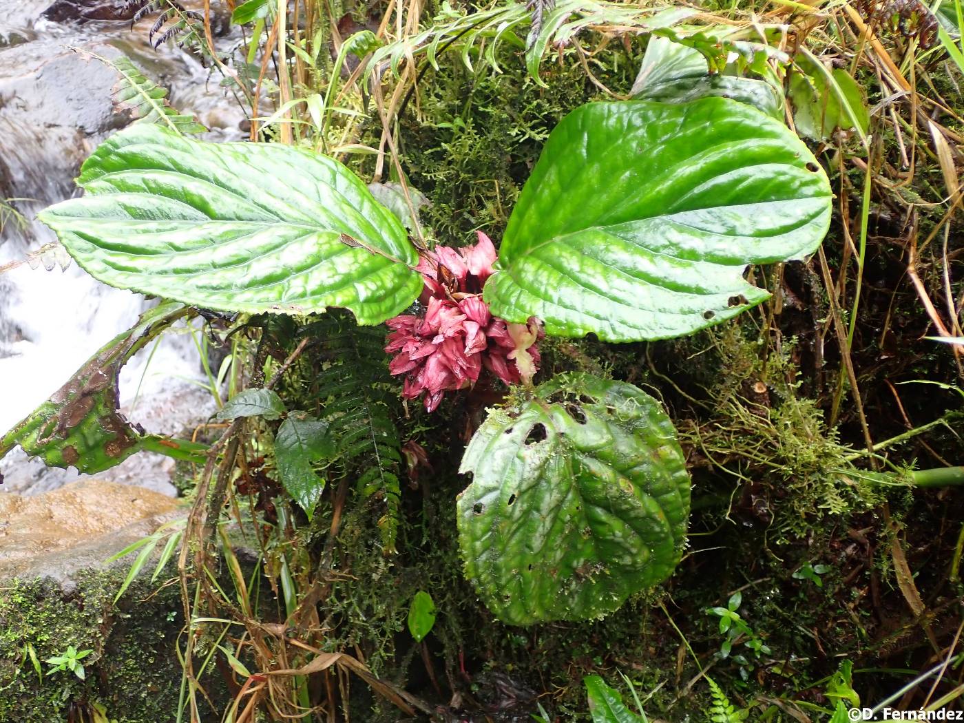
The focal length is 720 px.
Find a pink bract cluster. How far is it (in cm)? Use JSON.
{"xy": [458, 330], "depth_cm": 31.9}
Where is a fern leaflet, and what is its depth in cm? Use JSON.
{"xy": [146, 98], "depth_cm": 42.3}
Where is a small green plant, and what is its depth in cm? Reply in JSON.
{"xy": [737, 635], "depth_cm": 37.6}
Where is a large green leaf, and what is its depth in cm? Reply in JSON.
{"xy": [236, 228], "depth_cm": 29.5}
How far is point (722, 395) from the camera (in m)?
0.382
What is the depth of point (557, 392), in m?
0.336
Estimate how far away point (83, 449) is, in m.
0.368
